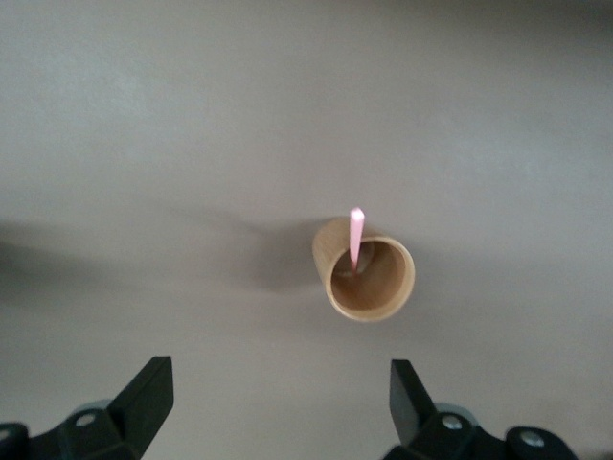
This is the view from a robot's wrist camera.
how much do i slide the jaws over and up or down so they're lined up on the pale-pink chopstick

Centering the claw on the pale-pink chopstick means moving it 48 mm to the right and 40 mm up.

Does the tan wooden cup sit on the left-hand side of the gripper in this picture?

no

How much more must the gripper move forward for its fingers to be level with the tan wooden cup?

The tan wooden cup lies ahead of the gripper tips, along the gripper axis, by 248 mm.

